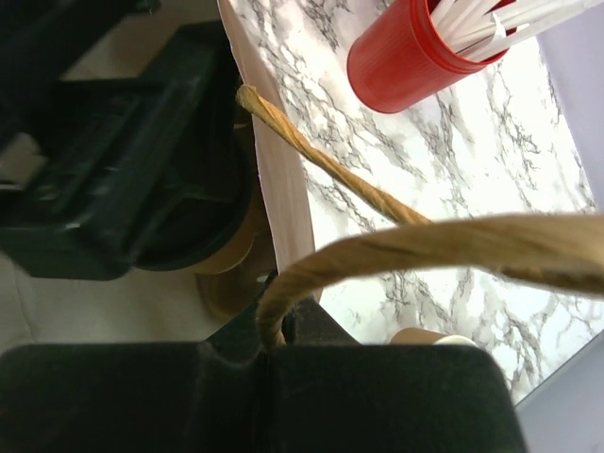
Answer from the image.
<question>If you measured from the camera, would the surface at (x=208, y=28) or the surface at (x=354, y=228) be closer?</question>
<answer>surface at (x=208, y=28)</answer>
<question>distance from the surface at (x=354, y=221) to the surface at (x=549, y=49), in mm?</question>
<answer>420</answer>
<question>How much greater is the camera distance to the surface at (x=549, y=49) than to the surface at (x=205, y=46), in mm?</question>
<answer>440</answer>
<question>How far does the surface at (x=4, y=156) lie from the point of view of this shot, in mm?</question>
<answer>63</answer>
<question>Which is farther away in this picture, the surface at (x=397, y=81) or the surface at (x=354, y=221)?</question>
<answer>surface at (x=354, y=221)</answer>
<question>Based on this photo, what's the distance between the surface at (x=354, y=228) and the surface at (x=208, y=28), in mm?</question>
<answer>351</answer>
